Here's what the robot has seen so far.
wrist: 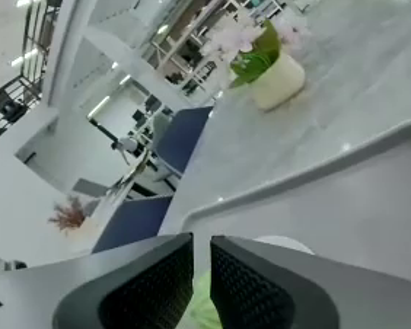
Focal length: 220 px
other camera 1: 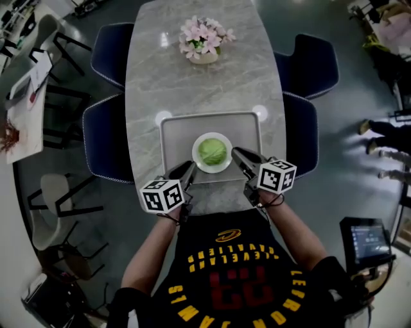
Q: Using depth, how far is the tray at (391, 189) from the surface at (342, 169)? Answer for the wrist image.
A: About 60 mm, straight-line.
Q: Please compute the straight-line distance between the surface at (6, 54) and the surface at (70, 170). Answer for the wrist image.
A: 3303 mm or so.
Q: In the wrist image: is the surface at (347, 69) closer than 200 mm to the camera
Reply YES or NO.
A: NO
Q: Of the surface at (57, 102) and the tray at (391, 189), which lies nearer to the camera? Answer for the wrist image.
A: That would be the tray at (391, 189).
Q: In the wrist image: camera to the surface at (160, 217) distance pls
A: The surface at (160, 217) sits about 625 mm away.
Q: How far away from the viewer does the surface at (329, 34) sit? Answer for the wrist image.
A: About 435 mm from the camera.
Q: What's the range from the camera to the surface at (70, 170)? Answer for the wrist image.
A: Depth: 4189 mm.
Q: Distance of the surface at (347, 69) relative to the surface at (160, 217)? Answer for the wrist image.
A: About 578 mm, straight-line.
